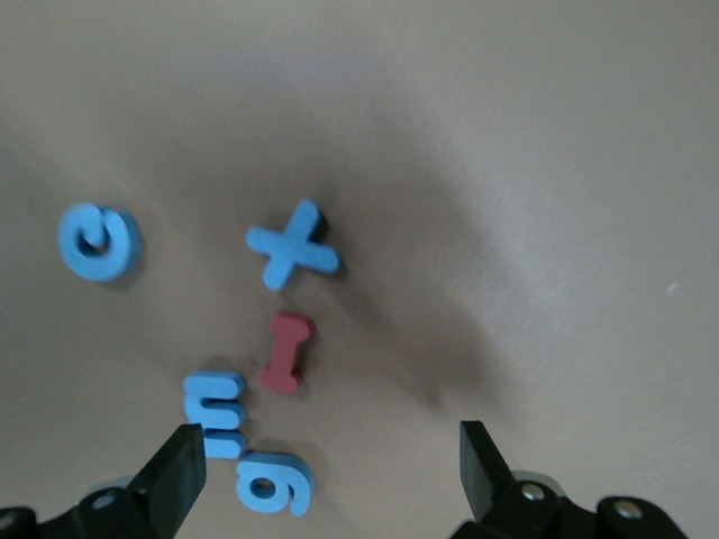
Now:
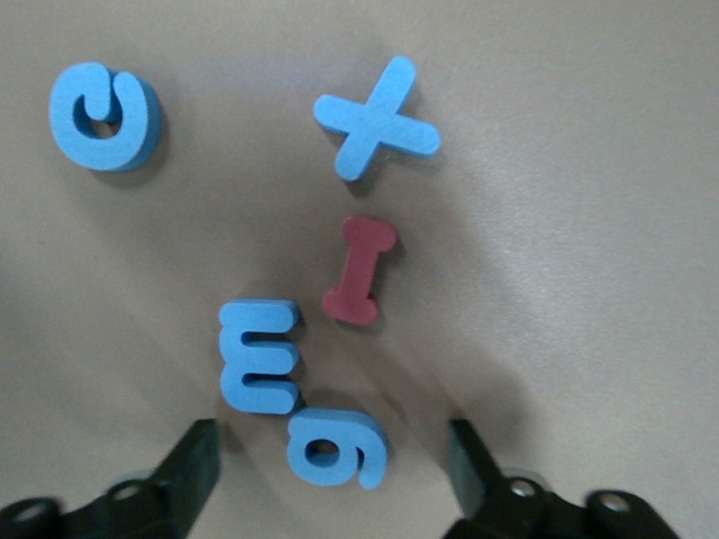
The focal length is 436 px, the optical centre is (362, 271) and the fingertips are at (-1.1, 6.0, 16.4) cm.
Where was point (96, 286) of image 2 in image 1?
[94, 361]
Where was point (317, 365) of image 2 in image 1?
[259, 421]
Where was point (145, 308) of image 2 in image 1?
[131, 377]
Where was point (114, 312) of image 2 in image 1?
[108, 380]
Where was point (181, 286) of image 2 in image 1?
[156, 362]
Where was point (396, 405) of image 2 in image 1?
[320, 451]
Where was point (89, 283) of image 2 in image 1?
[89, 358]
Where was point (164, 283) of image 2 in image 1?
[144, 359]
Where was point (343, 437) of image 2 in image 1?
[278, 477]
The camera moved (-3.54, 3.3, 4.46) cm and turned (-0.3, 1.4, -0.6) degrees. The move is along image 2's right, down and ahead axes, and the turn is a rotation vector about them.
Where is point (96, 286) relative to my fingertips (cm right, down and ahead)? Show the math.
Same point in image 1: (94, 361)
Lens distortion: small
With the camera's turn undone = (94, 361) rotated by (0.3, -1.4, 0.6) degrees = (78, 357)
Disparity in y = 357 - 286 = 71 px
Pixels from centre = 357 - 271 = 86 px
Depth = (focal length * move down - pixels from centre * move ahead) / disparity = (436 * 3.3 - 86 * 4.46) / 71 = (1438.8 - 383.56) / 71 = 1055.24 / 71 = 14.9 cm
Right of the camera = (x - centre x) * depth / focal length = (96 - 362) * 14.9 / 436 = -9.1 cm
Down from the camera = (y - centre y) * depth / focal length = (286 - 271) * 14.9 / 436 = 0.5 cm
From the fingertips = (right, down, depth) - fingertips = (-9.1, 0.5, 14.9) - (-1.1, 6.0, 16.4) = (-8.0, -5.5, -1.5) cm
If I closed now, would that point be between the fingertips? no
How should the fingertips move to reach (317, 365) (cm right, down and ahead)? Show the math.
Same point in image 1: (259, 421)
Lens distortion: small
With the camera's turn undone = (259, 421) rotated by (0.3, -1.4, 0.6) degrees = (246, 418)
Disparity in x = 246 - 317 = -71 px
Pixels from centre = 246 - 362 = -116 px
Depth = (focal length * move right - pixels from centre * move ahead) / disparity = (436 * (-3.54) - (-116) * 4.46) / (-71) = (-1543.44 - (-517.36)) / (-71) = -1026.08 / (-71) = 14.5 cm
Right of the camera = (x - centre x) * depth / focal length = (317 - 362) * 14.5 / 436 = -1.5 cm
Down from the camera = (y - centre y) * depth / focal length = (365 - 271) * 14.5 / 436 = 3.1 cm
From the fingertips = (right, down, depth) - fingertips = (-1.5, 3.1, 14.5) - (-1.1, 6.0, 16.4) = (-0.4, -2.9, -1.9) cm
If I closed now, would that point be between the fingertips? no
